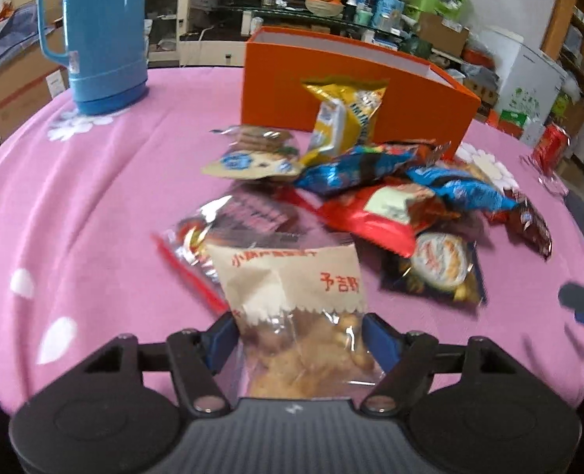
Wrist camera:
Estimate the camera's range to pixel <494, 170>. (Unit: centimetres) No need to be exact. about 38 cm
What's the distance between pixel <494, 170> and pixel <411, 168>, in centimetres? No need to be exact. about 27 cm
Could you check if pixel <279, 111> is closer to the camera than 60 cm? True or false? true
